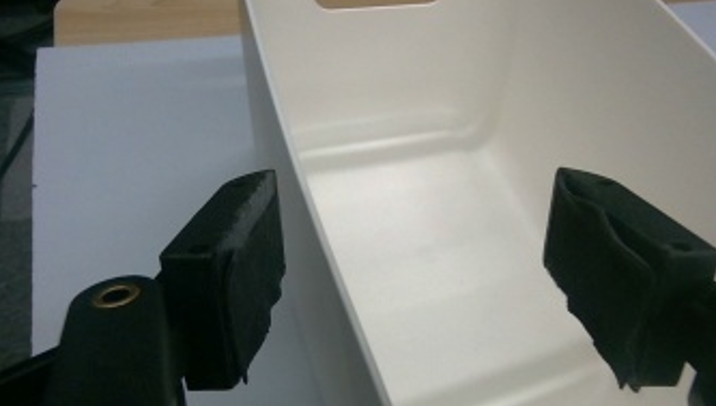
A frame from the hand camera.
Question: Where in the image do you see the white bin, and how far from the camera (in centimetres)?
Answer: (487, 245), 29.3 cm

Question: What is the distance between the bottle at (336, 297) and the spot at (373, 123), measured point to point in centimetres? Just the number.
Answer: not visible

